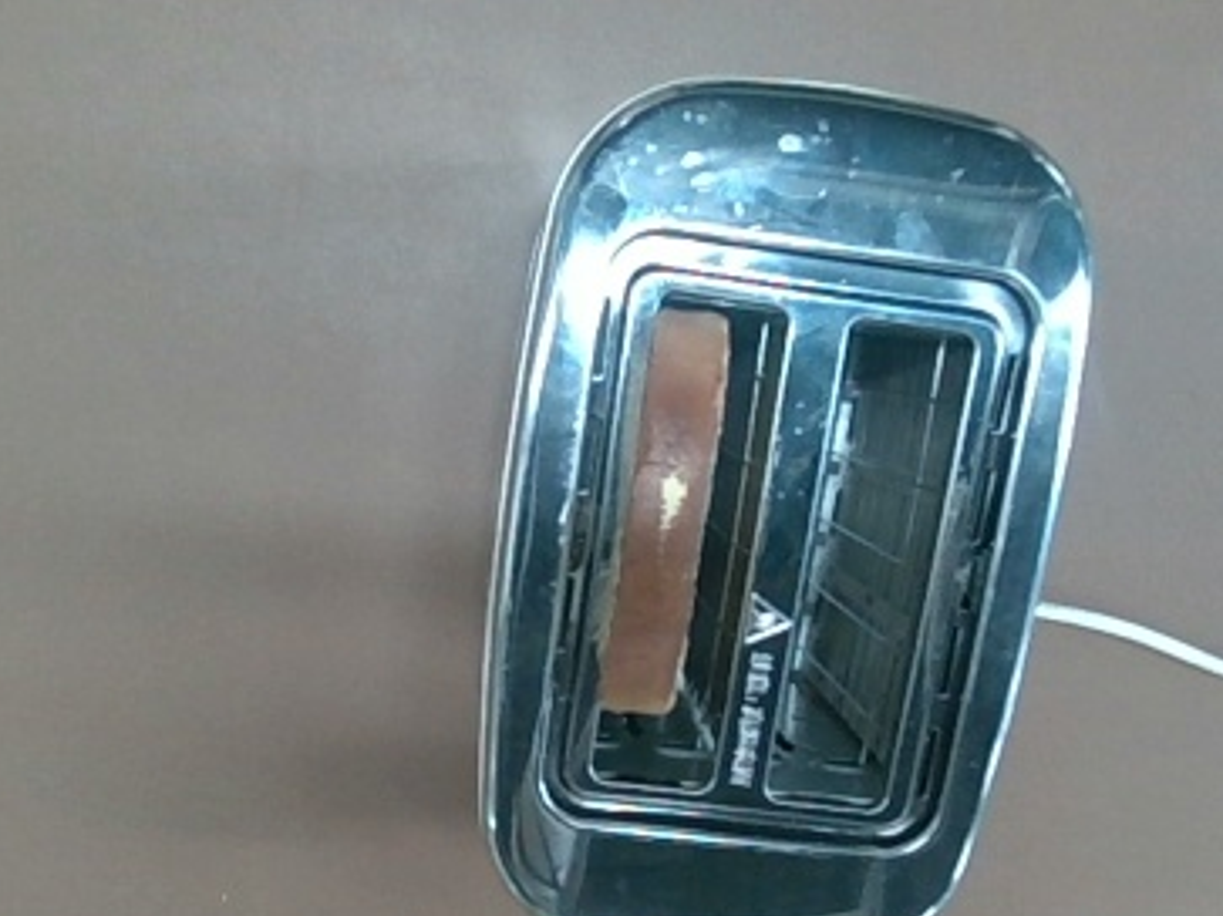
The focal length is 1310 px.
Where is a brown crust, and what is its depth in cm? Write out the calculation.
Location: (685, 375)
Edge pixels: (634, 710), (697, 311)
Size in pixels = sqrt((697 - 634)^2 + (710 - 311)^2) = 404 px
Actual size ≈ 10.2 cm
Distance from the camera = focal length * actual size / size in pixels = 1310 * 10.2 / 404 = 33.1 cm
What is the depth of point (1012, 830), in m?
0.58
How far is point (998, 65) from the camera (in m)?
0.51
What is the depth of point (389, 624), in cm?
55.1
